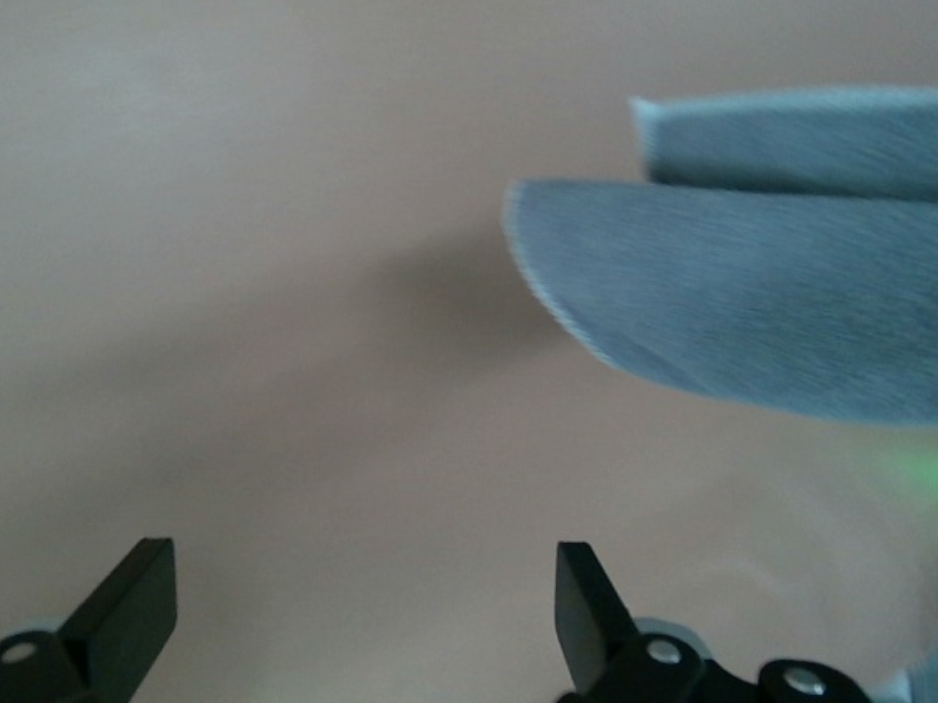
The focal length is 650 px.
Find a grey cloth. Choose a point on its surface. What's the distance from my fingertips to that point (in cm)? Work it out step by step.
Where the fingertips would meet: at (368, 554), depth ≈ 16.4 cm
Grey cloth: at (768, 281), depth ≈ 21.9 cm
Forward = object depth − fingertip depth = 21.9 − 16.4 = 5.5 cm
Right of the fingertips ≈ 13.3 cm
Down from the fingertips ≈ -7.2 cm
Distance = √(forward² + right² + down²) = √(5.5² + 13.3² + (-7.2)²) = 16.1 cm
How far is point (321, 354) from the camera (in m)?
0.51
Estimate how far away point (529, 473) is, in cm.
58.6
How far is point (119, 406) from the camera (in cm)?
46.7
